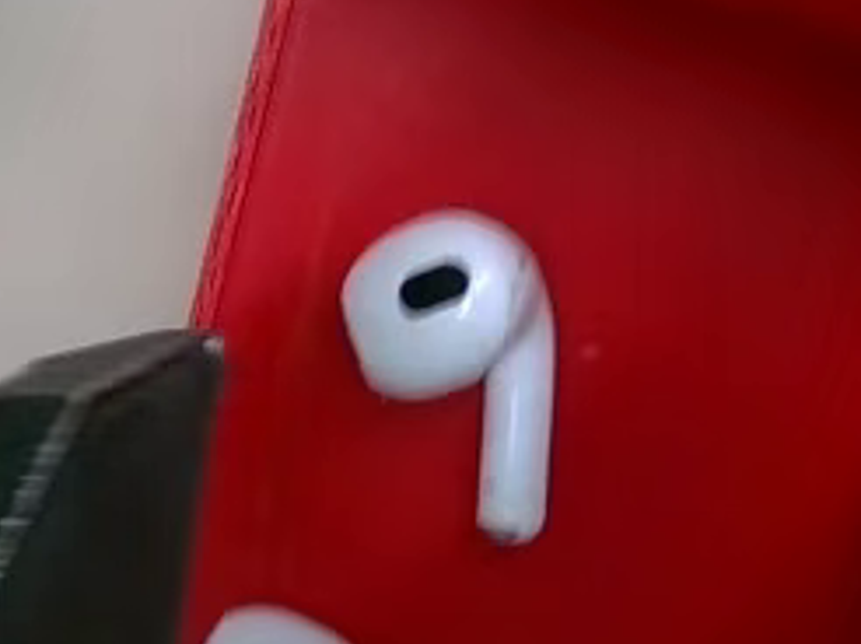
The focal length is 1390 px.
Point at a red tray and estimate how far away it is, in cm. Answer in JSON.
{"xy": [827, 187], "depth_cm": 13.7}
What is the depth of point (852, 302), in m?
0.139
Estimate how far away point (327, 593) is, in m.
0.135
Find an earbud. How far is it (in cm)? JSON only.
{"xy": [446, 309], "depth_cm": 12.4}
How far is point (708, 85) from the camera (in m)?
0.134
